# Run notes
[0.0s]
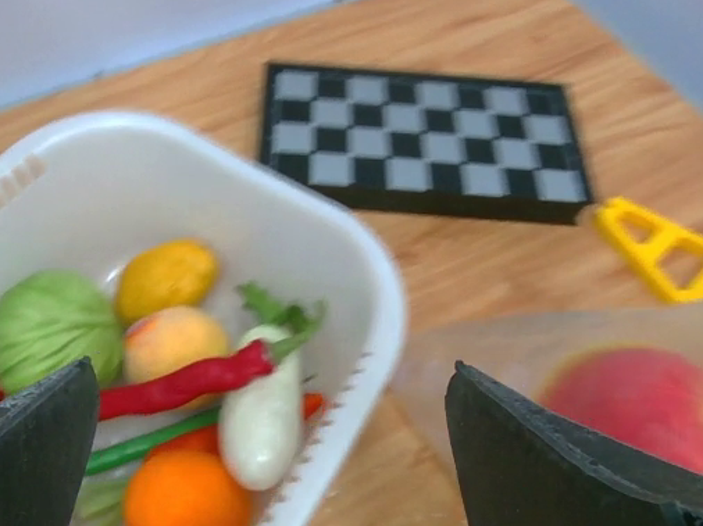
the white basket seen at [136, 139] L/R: Left.
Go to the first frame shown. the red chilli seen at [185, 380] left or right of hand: Left.
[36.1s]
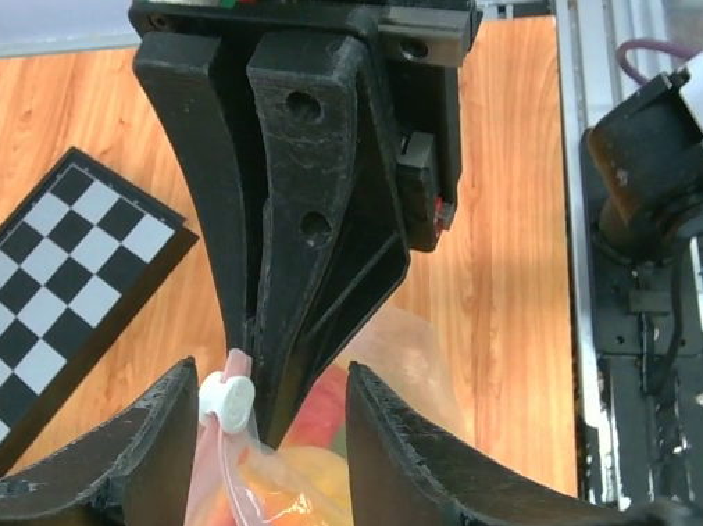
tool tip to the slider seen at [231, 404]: 2.0 cm.
